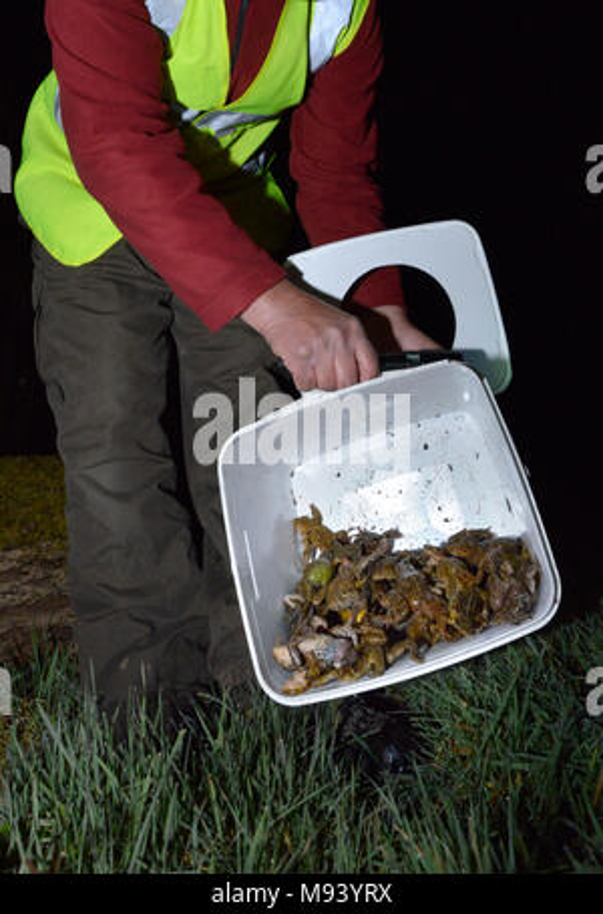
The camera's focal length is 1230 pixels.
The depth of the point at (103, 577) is 4.2 feet.
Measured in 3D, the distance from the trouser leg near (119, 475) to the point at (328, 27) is 1.7 feet.
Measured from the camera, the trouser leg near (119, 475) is 4.2 feet away.
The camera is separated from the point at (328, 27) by 4.2 feet.
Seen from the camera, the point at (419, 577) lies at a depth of 3.9 feet.
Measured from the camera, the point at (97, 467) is 4.2 feet away.
